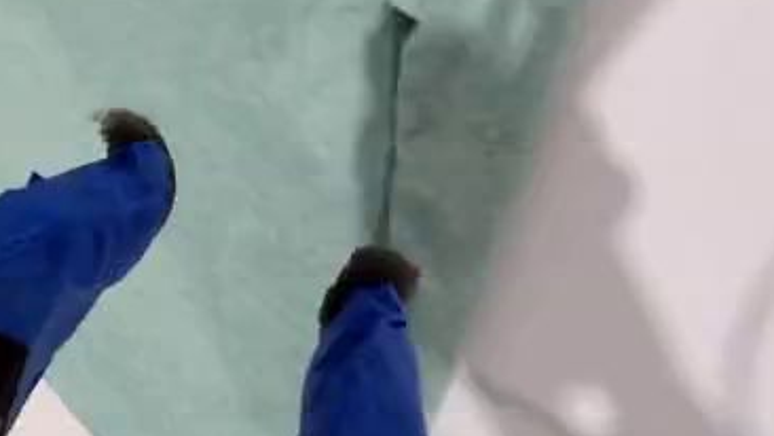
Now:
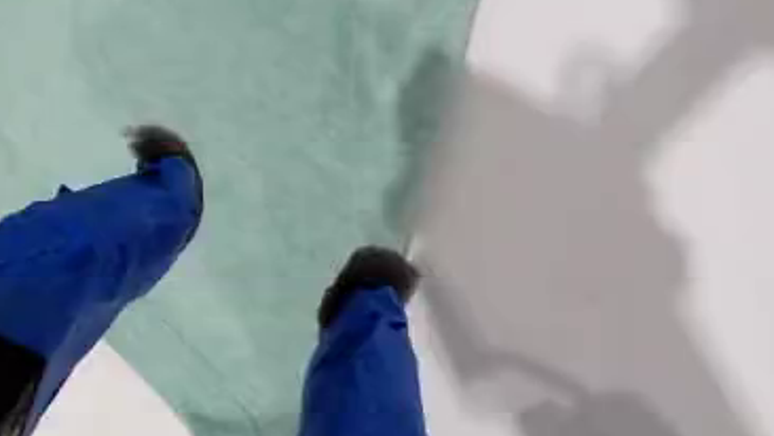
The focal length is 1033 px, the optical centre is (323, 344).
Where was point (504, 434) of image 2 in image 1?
out of view
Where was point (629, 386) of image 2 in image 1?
out of view
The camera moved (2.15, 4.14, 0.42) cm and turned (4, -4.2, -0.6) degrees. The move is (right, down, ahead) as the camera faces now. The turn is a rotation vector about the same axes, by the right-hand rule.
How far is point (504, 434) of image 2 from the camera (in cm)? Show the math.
In image 1: out of view, so can't triangulate
Depth by eye ≈ 28.1 cm
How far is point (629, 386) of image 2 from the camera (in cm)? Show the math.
In image 1: out of view, so can't triangulate
Depth by eye ≈ 26.0 cm
